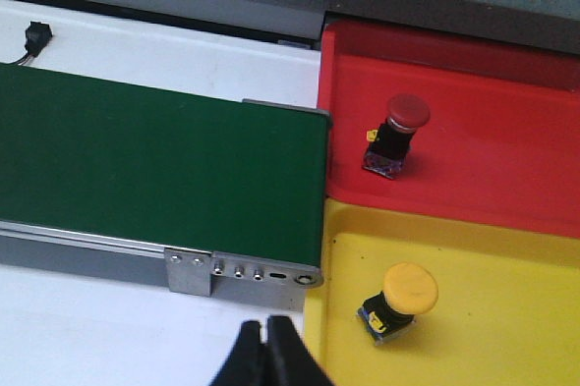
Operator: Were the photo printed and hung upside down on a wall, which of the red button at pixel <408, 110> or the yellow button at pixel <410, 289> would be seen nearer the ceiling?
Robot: the yellow button
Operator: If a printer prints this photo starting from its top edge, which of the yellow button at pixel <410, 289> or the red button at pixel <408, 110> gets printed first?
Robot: the red button
